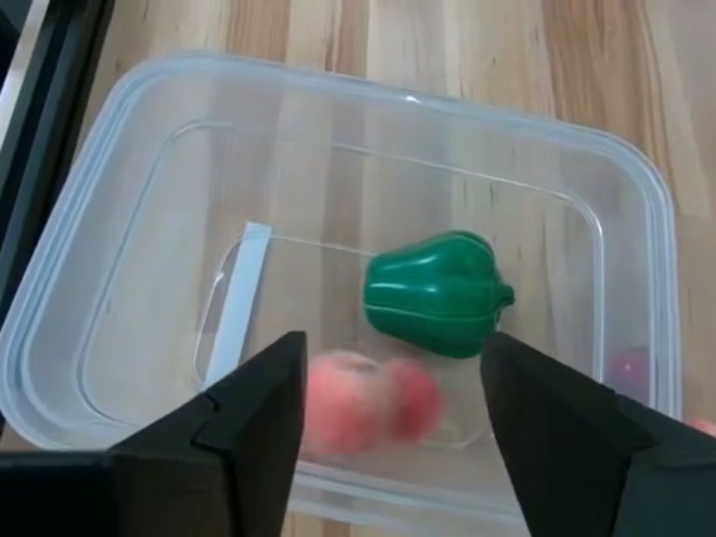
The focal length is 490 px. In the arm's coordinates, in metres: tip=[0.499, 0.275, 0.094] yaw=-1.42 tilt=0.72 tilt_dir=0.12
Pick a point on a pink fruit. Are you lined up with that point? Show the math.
Pink fruit: at (357, 407)
Going straight down, the gripper lands at: (383, 398)
Gap right in the image ≈ -0.010 m
Gap up in the image ≈ -0.004 m
Image right, in the arm's axes = (cos(yaw), sin(yaw)) = (cos(-1.42), sin(-1.42)) = (0.150, -0.989)
Image up, in the arm's axes = (-sin(yaw), cos(yaw)) = (0.989, 0.150)
Move = gap right * image right + gap up * image up = -0.010 * (0.150, -0.989) + (-0.004) * (0.989, 0.150) = (-0.005, 0.009) m
Target = tip + move = (0.499, 0.275) + (-0.005, 0.009) = (0.494, 0.284) m
Length of the move = sqrt((-0.005)^2 + 0.009^2) = 0.010 m
Lined up (within 0.02 m)? 0.010 < 0.02, so yes
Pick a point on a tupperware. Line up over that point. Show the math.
Tupperware: at (88, 252)
Going straight down, the gripper lands at: (383, 398)
Gap right in the image ≈ -0.088 m
Gap up in the image ≈ 0.035 m
Image right, in the arm's axes = (cos(yaw), sin(yaw)) = (cos(-1.42), sin(-1.42)) = (0.150, -0.989)
Image up, in the arm's axes = (-sin(yaw), cos(yaw)) = (0.989, 0.150)
Move = gap right * image right + gap up * image up = -0.088 * (0.150, -0.989) + 0.035 * (0.989, 0.150) = (0.021, 0.092) m
Target = tip + move = (0.499, 0.275) + (0.021, 0.092) = (0.520, 0.367) m
Length of the move = sqrt(0.021^2 + 0.092^2) = 0.094 m
Already lined up (within 0.02 m)? 0.094 >= 0.02, so no
